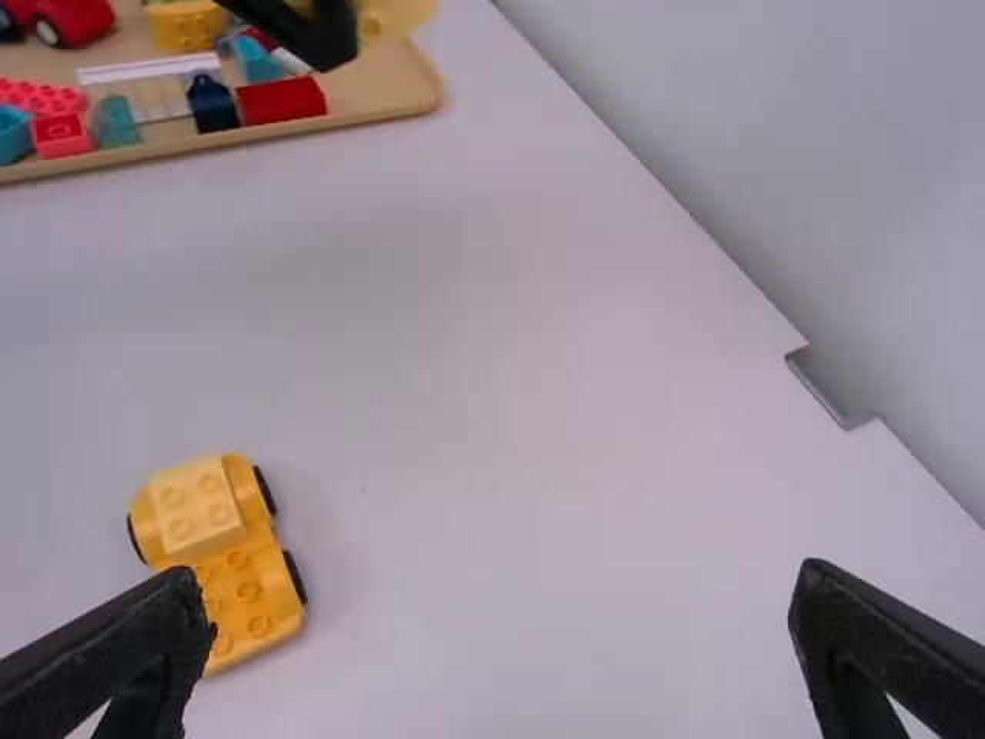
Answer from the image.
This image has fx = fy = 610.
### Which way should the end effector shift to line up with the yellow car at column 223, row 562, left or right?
left

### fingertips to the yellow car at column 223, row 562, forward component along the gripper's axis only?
5.3 in

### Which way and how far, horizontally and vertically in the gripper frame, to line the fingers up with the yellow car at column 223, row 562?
4.8 in to the left and 4.7 in down

